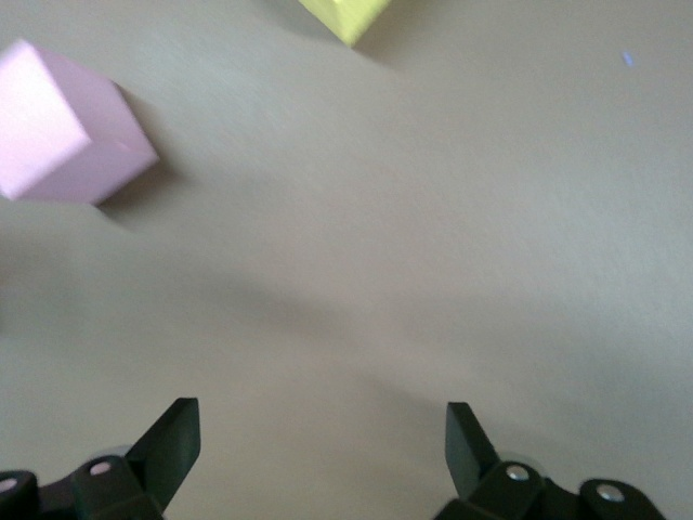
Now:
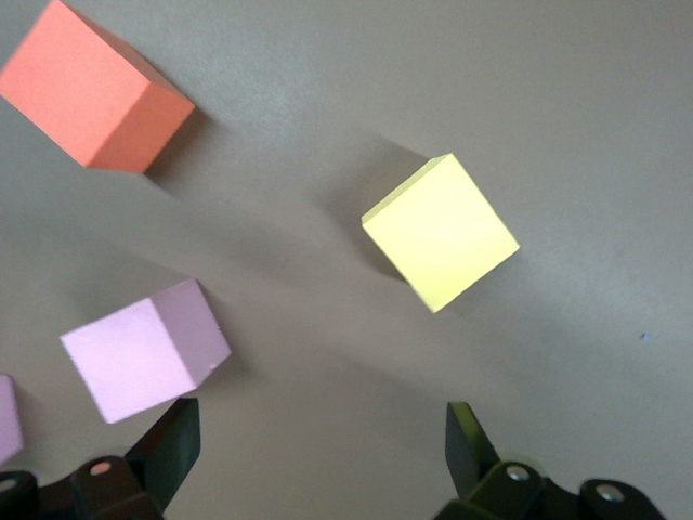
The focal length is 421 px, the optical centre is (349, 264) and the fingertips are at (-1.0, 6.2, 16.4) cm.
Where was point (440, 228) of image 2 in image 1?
out of view
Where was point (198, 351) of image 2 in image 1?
[100, 117]
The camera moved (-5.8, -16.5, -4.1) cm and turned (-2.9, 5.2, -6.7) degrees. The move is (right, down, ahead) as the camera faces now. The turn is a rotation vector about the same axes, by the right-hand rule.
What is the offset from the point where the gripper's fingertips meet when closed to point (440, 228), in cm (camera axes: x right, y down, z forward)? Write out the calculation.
Match in image 1: out of view, so can't triangulate
Depth ≈ 22.4 cm
Right of the camera = (x − centre x) × depth / focal length = (440 − 349) × 22.4 / 421 = 4.8 cm
Down from the camera = (y − centre y) × depth / focal length = (228 − 264) × 22.4 / 421 = -1.9 cm
From the fingertips = (right, down, depth) − fingertips = (4.8, -1.9, 22.4) − (-1.0, 6.2, 16.4) = (5.8, -8.1, 6.0) cm
If I closed now, would that point be between the fingertips? no
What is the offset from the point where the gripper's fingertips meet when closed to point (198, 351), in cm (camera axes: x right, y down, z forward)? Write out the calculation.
Match in image 1: (100, 117)
Lens distortion: small
Corrected for the turn = (100, 117) rotated by (2.9, -5.2, 6.7) degrees = (61, 50)
Parallax in y = 50 − 351 = -301 px
Pixels from centre = 50 − 264 = -214 px
Depth = (focal length × move down − pixels from centre × move ahead) / parallax = (421 × (-16.5) − (-214) × (-4.1)) / (-301) = (-6946.5 − 877.4) / (-301) = -7823.9 / (-301) = 26.0 cm
Right of the camera = (x − centre x) × depth / focal length = (198 − 349) × 26.0 / 421 = -9.3 cm
Down from the camera = (y − centre y) × depth / focal length = (351 − 264) × 26.0 / 421 = 5.4 cm
From the fingertips = (right, down, depth) − fingertips = (-9.3, 5.4, 26.0) − (-1.0, 6.2, 16.4) = (-8.3, -0.8, 9.6) cm
If I closed now, would that point be between the fingertips? no
